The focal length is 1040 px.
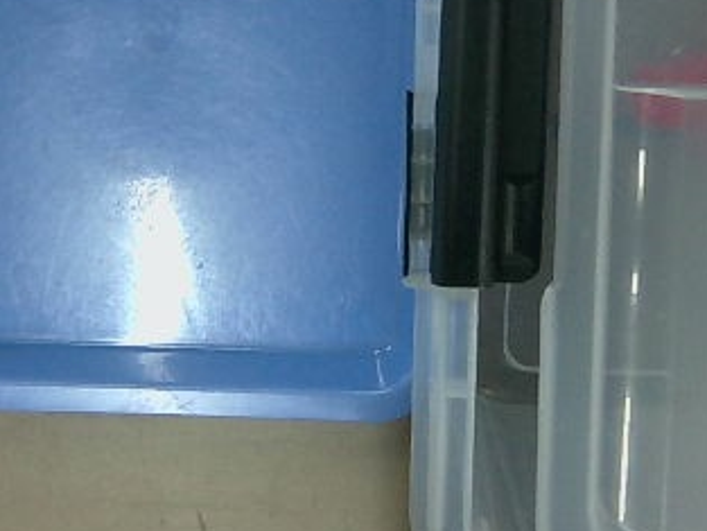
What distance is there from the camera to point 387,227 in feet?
1.533

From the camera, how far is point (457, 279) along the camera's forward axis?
11.60 inches

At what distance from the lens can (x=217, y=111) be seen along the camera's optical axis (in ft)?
1.510

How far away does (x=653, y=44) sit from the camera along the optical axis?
1.477 ft

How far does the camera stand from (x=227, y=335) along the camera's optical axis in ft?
1.559

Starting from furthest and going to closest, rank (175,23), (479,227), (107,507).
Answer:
(107,507)
(175,23)
(479,227)

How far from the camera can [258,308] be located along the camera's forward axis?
473mm

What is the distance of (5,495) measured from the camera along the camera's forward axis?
0.490m

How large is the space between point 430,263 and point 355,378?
17.3 cm

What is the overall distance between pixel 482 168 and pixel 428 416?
75mm

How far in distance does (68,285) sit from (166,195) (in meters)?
0.060

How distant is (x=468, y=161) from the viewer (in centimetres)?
29.2

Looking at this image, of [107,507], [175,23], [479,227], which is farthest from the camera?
[107,507]

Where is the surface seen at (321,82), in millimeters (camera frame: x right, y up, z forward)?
(-14, 81, 458)

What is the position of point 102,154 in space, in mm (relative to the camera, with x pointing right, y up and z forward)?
(-111, 49, 464)

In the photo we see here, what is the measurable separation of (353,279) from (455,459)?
17.3 centimetres

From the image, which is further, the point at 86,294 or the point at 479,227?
the point at 86,294

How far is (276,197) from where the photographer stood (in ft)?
1.528

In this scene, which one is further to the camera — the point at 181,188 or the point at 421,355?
the point at 181,188

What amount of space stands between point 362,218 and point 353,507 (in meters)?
0.134

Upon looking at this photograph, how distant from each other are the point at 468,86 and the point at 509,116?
0.049ft

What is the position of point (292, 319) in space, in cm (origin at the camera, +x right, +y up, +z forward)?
(-2.7, -2.4, 47.4)

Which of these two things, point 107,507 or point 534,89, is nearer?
point 534,89
